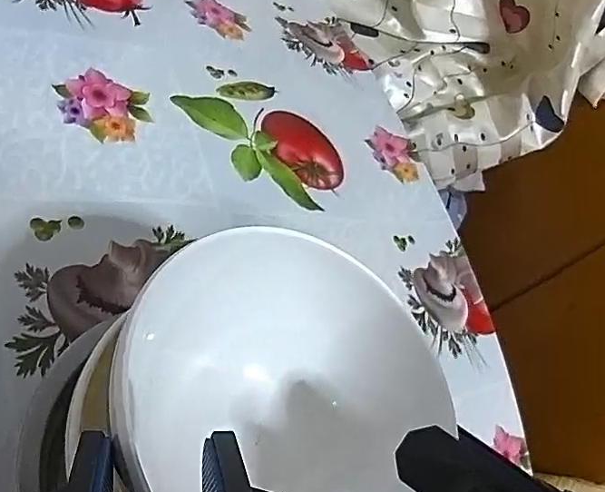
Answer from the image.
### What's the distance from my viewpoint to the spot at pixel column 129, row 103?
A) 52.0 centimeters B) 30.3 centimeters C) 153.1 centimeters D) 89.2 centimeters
B)

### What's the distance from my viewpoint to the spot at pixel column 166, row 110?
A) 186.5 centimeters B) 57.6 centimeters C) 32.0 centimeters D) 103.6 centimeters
C)

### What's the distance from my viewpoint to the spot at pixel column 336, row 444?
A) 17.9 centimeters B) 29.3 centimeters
A)

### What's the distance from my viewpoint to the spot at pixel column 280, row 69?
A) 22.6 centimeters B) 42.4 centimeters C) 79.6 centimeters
B)

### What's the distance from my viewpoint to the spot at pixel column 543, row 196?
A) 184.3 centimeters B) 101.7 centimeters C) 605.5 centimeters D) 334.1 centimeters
B)

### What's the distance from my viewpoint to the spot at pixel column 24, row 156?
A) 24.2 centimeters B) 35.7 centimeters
A)

